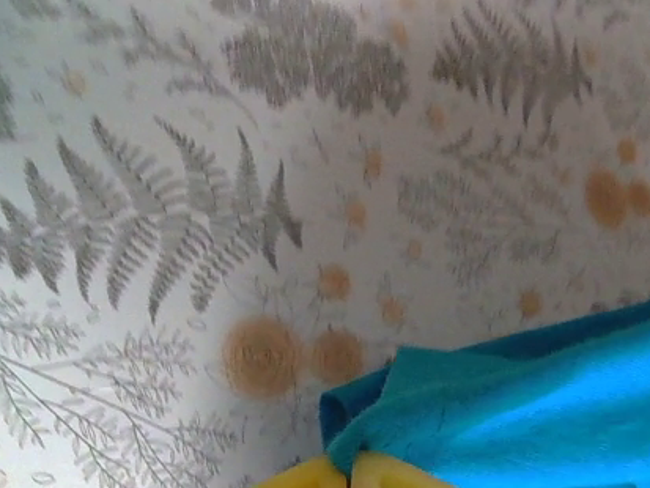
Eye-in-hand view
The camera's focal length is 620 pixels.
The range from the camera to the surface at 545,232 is sixteen inches.
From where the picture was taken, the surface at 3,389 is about ten inches away.
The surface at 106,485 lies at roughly ten inches from the camera.
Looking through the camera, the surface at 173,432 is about eleven inches away.
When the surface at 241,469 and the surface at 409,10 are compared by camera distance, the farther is the surface at 409,10.
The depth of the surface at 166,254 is twelve inches.
